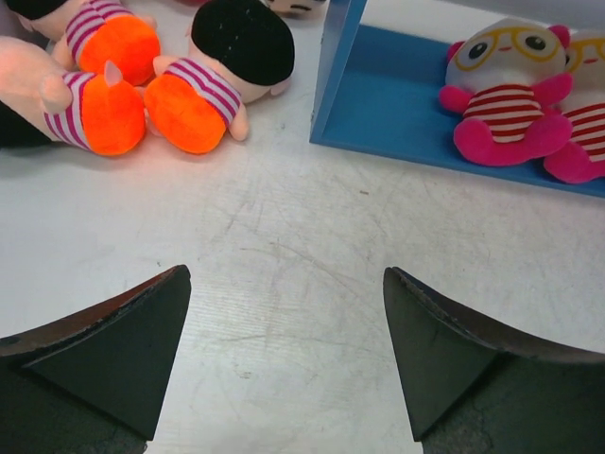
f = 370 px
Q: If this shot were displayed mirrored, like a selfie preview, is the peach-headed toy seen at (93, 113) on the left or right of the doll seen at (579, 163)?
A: right
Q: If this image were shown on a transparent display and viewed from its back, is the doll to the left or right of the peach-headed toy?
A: left
